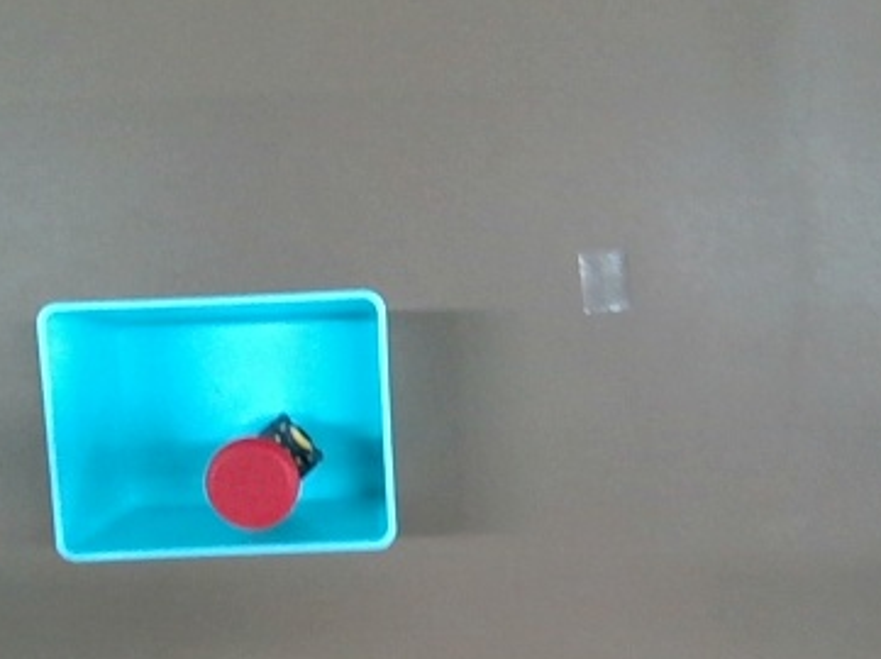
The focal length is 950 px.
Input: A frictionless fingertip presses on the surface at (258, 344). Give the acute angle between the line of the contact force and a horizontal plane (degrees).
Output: About 89 degrees.
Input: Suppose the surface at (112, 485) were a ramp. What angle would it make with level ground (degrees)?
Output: About 83 degrees.
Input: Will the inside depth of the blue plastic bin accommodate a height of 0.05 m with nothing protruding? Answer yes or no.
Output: Yes.
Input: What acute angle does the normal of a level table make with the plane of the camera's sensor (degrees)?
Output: About 89 degrees.
